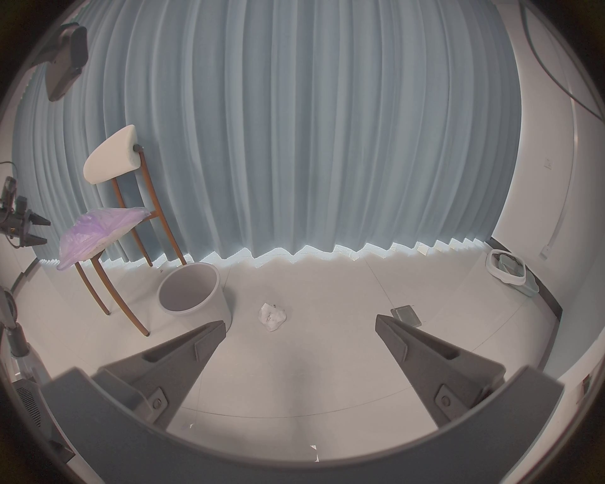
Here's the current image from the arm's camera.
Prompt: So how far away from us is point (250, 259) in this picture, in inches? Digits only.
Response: 36.9

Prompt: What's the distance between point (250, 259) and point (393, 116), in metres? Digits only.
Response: 1.058

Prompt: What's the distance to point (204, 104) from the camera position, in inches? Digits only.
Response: 19.3

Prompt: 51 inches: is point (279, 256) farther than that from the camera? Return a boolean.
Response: False

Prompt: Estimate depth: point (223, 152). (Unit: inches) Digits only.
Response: 25.8

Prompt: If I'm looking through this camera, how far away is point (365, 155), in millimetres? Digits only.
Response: 689

